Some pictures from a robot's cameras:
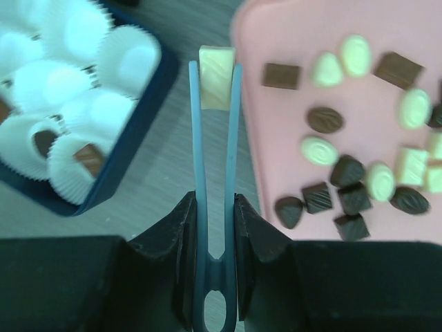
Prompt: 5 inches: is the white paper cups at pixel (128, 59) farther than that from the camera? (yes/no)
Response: yes

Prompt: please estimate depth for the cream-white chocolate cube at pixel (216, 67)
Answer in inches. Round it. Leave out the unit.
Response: 6

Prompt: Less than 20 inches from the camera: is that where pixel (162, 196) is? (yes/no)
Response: yes

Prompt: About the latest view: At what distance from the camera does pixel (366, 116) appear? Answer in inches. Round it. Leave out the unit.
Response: 10

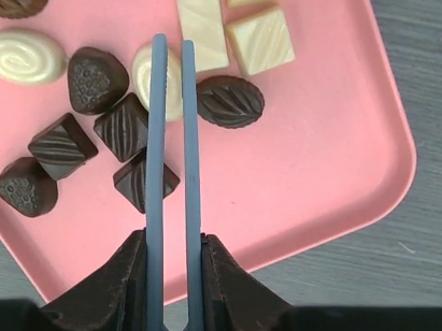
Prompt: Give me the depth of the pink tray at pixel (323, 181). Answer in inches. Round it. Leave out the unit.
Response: 9

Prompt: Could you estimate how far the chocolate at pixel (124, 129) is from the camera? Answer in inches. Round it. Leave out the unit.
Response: 8

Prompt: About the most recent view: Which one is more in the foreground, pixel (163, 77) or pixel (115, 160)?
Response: pixel (163, 77)

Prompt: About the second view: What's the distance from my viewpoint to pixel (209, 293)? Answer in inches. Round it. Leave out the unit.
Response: 4

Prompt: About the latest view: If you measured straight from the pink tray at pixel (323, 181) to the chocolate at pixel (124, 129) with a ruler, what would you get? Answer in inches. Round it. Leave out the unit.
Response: 4

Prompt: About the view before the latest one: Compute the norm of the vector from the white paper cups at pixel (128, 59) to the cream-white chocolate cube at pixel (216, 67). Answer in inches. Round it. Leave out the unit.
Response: 6

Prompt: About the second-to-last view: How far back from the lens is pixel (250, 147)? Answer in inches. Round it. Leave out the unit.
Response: 11

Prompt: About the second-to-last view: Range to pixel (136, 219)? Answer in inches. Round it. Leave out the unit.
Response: 12

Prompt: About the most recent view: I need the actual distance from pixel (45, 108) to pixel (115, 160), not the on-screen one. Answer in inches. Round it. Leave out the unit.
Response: 2

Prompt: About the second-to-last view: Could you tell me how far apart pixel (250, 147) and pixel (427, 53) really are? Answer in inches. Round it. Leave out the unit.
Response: 7

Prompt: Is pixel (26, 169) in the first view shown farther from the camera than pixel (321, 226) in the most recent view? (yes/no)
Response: yes

